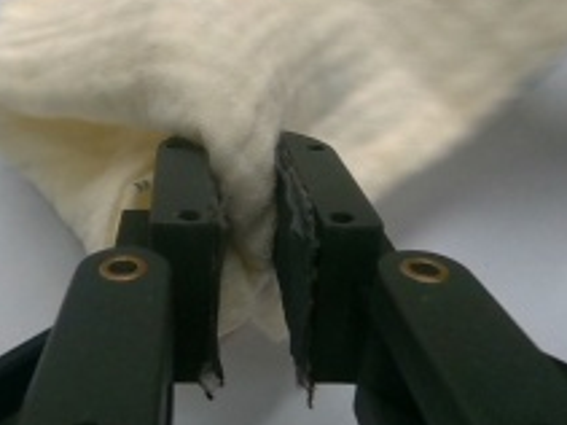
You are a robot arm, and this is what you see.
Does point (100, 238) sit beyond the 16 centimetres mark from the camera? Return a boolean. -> false
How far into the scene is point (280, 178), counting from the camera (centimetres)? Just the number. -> 10.0
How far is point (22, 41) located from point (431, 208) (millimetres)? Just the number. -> 116
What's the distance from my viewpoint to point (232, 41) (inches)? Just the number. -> 4.2
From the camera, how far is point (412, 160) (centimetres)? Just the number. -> 12.8
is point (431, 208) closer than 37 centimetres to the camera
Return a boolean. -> true
